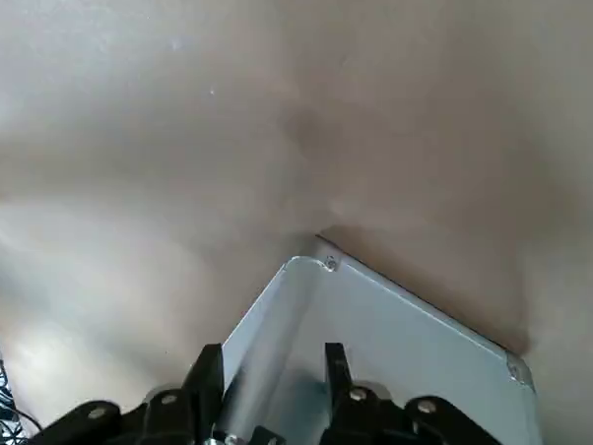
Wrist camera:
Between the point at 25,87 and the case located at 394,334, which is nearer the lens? The case located at 394,334
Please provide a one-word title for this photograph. Workspace
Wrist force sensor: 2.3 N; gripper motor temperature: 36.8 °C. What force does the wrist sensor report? The wrist sensor reports a force of 2.3 N.
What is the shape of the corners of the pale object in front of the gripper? The visible corners of the pale object are rounded.
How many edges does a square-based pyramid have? A square-based pyramid has eight edges.
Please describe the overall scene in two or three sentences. A pale, box-like object with metallic corner fittings rests on a beige, slightly glossy surface marked by soft shadows. Two black gripper fingers fitted with screws extend into the view from the bottom edge. A few dark cables are partly visible at the lower left.
